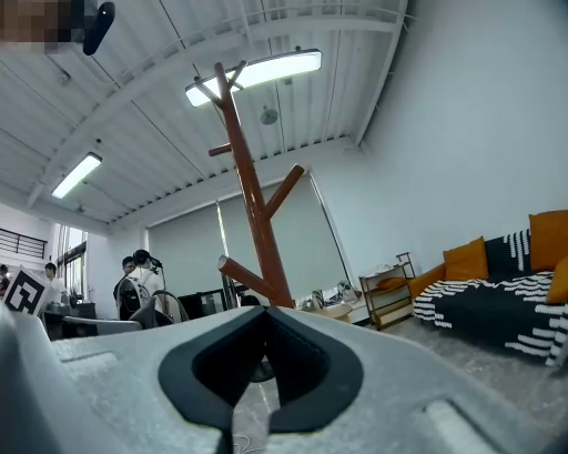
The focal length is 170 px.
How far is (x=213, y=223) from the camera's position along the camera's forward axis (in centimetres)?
281.8

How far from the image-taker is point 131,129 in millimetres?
1323

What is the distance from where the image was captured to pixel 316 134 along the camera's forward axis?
2.500 m

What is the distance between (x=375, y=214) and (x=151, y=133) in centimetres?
323.8

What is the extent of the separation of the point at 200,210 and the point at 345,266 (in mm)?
2687

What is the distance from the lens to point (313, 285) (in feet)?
7.952

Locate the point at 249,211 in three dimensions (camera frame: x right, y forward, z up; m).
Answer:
(-0.054, 0.257, 0.024)

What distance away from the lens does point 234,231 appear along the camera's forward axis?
2761mm

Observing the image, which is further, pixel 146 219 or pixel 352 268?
pixel 146 219

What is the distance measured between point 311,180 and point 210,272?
2.333 metres

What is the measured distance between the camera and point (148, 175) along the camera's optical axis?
6.867ft

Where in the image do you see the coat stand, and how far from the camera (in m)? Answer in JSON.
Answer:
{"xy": [249, 205], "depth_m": 0.259}

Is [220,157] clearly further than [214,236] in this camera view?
No

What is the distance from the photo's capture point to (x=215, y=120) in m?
1.728

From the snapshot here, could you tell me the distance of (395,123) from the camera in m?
1.782

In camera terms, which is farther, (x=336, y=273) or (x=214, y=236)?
(x=214, y=236)

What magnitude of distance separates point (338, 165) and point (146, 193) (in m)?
3.408

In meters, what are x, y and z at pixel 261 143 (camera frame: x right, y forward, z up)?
(-0.331, 2.364, 1.259)
